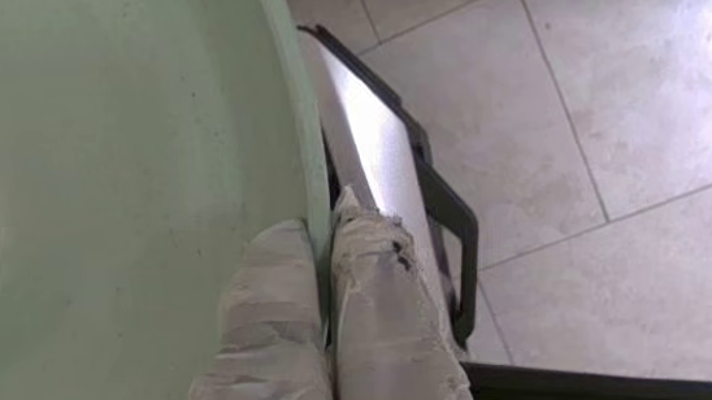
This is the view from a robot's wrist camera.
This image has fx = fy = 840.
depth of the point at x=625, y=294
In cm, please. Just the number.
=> 121.1
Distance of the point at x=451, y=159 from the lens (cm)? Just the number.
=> 121.3
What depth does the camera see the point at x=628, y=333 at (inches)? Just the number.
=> 48.0
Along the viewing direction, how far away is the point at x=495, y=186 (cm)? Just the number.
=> 121.1
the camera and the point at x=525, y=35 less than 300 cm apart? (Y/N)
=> Y
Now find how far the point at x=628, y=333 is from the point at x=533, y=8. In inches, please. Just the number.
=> 18.3
